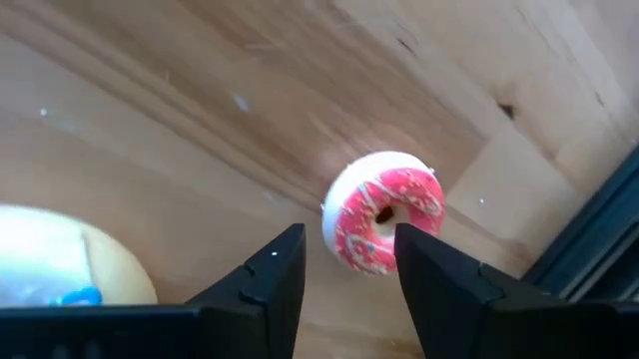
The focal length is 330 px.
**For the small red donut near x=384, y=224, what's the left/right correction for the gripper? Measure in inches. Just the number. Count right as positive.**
+0.5

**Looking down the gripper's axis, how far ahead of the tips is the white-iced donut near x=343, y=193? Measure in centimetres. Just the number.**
1.0

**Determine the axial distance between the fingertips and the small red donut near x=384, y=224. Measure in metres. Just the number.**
0.016

